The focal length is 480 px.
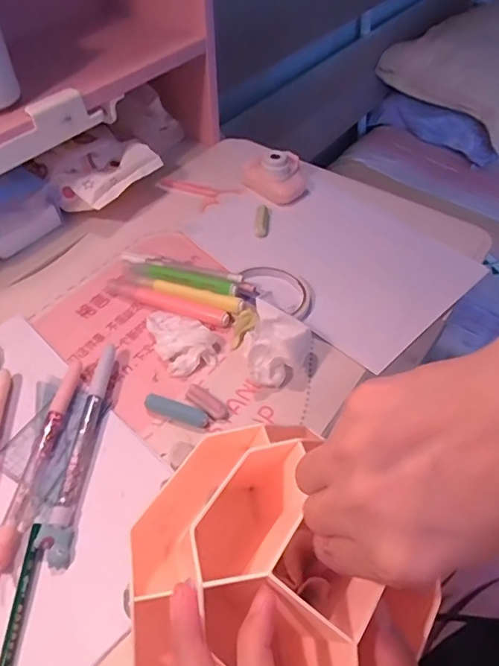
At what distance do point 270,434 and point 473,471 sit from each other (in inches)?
6.79

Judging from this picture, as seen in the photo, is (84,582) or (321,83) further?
(321,83)

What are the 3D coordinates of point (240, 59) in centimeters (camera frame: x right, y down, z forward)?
(-2.7, -78.7, 137.7)

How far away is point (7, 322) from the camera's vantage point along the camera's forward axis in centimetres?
47.3

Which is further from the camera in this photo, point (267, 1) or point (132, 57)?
point (267, 1)

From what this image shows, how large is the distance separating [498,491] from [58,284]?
46.8cm

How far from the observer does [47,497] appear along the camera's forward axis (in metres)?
0.363

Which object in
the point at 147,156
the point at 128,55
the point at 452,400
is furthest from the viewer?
the point at 128,55

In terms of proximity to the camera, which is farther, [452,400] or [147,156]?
[147,156]

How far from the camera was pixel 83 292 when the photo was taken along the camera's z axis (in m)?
0.500

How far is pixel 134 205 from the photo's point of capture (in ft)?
1.939

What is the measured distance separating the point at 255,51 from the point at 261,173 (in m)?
0.962

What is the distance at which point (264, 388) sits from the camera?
16.78 inches

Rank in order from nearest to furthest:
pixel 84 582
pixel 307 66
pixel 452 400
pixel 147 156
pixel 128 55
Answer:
pixel 452 400 → pixel 84 582 → pixel 147 156 → pixel 128 55 → pixel 307 66

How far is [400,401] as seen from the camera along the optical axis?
0.167 metres

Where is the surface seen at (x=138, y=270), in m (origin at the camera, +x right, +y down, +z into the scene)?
(-0.119, -0.067, 0.512)

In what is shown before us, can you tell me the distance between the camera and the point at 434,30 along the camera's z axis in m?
1.328

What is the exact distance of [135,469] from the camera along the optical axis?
0.380m

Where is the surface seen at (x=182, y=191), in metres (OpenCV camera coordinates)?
(-0.085, -0.182, 0.612)

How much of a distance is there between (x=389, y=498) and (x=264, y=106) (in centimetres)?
152.3

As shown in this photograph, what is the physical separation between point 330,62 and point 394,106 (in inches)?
8.42

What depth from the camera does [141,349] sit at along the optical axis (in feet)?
1.493

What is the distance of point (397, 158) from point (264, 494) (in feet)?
3.759
